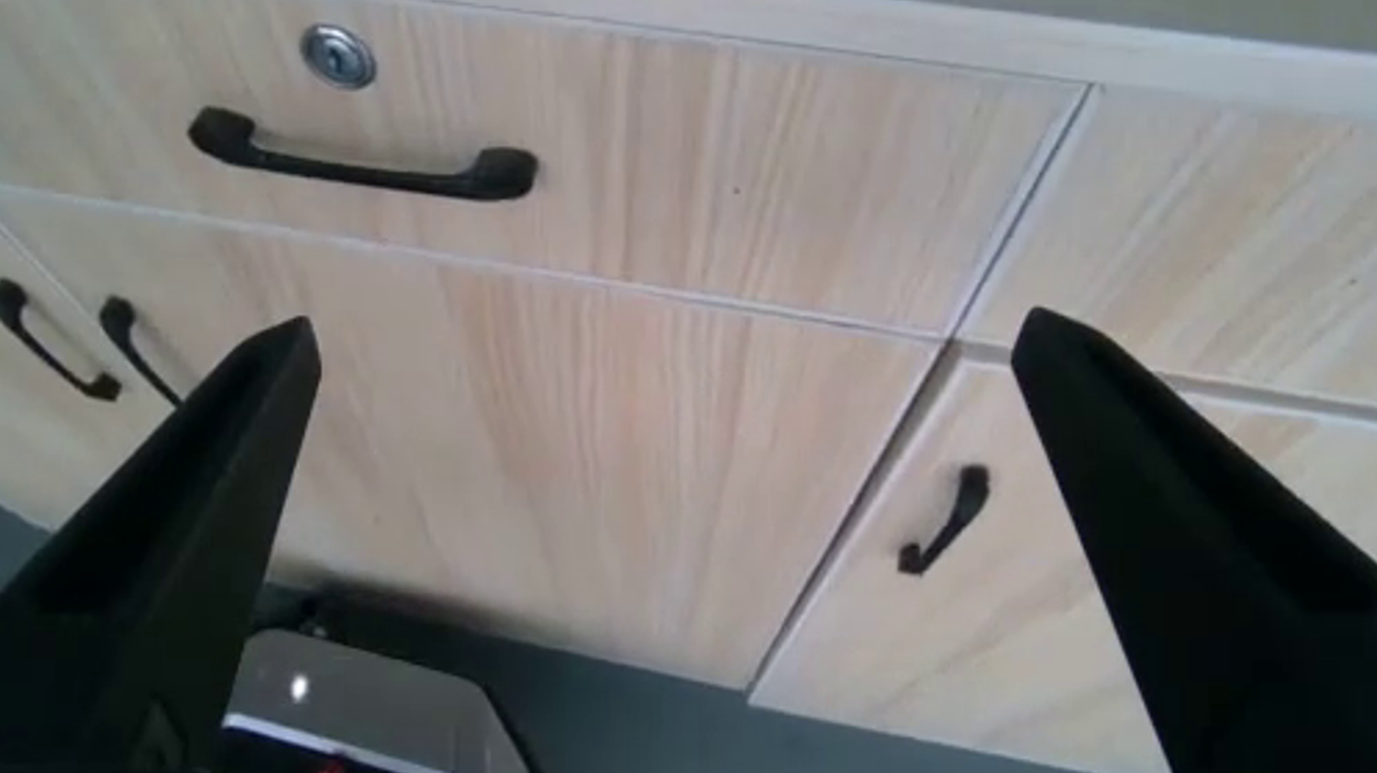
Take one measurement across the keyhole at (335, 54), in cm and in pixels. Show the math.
Physical size ≈ 2.5 cm
Edges: (303, 35), (376, 79)
Size in the image = sqrt((376 - 303)^2 + (79 - 35)^2) = 85 px
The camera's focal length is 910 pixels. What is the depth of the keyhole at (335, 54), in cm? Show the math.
Depth = focal length * physical size / size in the image = 910 * 2.5 / 85 = 26.8 cm
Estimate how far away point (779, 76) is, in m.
0.260
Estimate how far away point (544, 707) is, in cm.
102.6
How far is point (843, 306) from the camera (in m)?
0.346
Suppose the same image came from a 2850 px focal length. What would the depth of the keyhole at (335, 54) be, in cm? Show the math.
Depth = focal length * physical size / size in the image = 2850 * 2.5 / 85 = 83.8 cm
